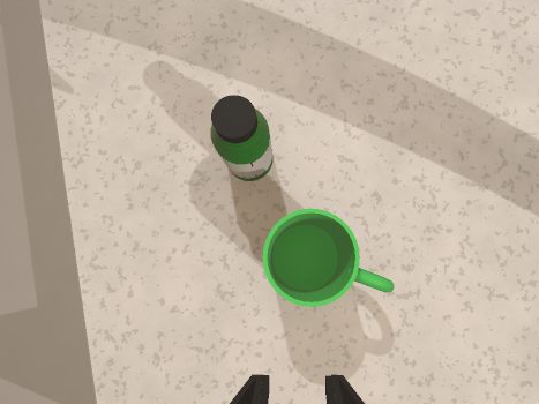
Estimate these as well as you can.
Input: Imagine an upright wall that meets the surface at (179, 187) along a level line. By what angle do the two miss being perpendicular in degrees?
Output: 0°
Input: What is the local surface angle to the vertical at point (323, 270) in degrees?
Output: 90°
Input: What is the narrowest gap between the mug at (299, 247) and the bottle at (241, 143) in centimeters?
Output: 5.1 cm
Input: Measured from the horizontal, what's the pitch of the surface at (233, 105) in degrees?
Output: 0°
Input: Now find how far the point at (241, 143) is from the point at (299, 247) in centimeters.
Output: 12.3 cm
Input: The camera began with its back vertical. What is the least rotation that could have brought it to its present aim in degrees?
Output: 81°
